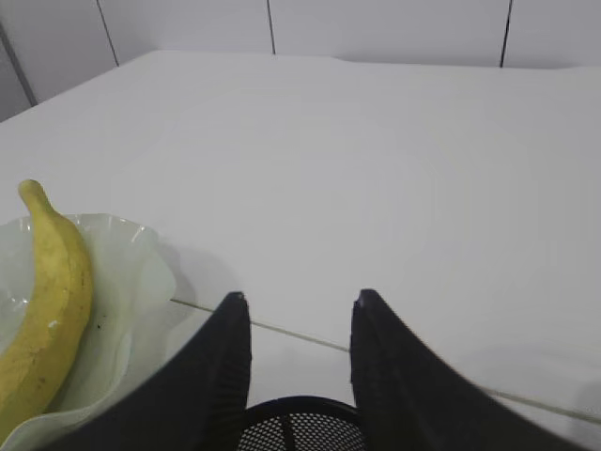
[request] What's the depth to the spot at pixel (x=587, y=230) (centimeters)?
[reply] Its depth is about 38.8 cm.
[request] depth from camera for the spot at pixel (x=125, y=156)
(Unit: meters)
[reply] The camera is 0.589 m from the spot at pixel (x=125, y=156).
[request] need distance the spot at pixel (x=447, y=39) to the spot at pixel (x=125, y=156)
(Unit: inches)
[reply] It comes to 20.4 in.
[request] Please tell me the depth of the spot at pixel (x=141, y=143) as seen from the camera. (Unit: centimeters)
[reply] 61.6 cm from the camera.
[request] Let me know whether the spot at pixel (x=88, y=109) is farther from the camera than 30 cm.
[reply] yep
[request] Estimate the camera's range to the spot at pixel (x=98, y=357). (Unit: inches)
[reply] Approximately 12.7 in.
